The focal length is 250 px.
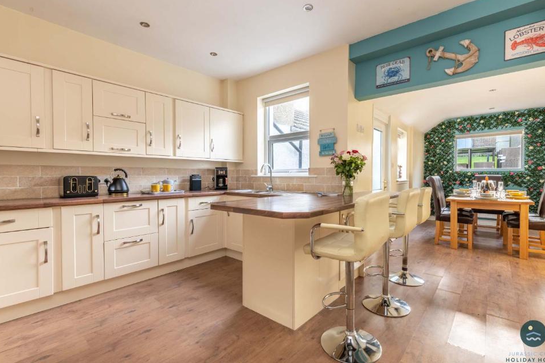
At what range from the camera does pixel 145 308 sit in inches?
86.6

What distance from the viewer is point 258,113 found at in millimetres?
3956

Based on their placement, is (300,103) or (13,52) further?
(300,103)

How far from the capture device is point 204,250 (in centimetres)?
332

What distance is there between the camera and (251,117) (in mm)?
4029

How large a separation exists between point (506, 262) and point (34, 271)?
16.5ft

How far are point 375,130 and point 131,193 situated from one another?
12.9 feet

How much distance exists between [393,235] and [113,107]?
10.0 ft

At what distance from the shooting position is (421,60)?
2.65 meters

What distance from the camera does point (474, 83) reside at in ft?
12.5

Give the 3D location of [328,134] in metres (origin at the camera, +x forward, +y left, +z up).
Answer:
(3.11, -0.70, 0.58)

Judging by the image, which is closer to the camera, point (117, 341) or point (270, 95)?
point (117, 341)

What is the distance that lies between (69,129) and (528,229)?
18.7ft

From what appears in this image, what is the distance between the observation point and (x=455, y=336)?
1700mm

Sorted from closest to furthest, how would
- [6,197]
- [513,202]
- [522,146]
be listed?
[6,197], [513,202], [522,146]

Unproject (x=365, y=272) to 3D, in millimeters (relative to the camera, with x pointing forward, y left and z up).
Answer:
(2885, -1079, -1045)

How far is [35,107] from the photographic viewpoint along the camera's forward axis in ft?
7.59

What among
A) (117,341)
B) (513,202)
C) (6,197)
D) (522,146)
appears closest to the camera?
(117,341)

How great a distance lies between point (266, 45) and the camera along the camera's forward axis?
3019mm

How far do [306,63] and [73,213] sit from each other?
3.04 m

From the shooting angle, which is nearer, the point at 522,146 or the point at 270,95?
the point at 270,95

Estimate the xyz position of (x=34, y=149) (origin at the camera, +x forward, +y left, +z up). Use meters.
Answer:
(2.32, 2.12, 0.28)

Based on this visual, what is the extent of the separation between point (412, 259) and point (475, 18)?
8.97 ft
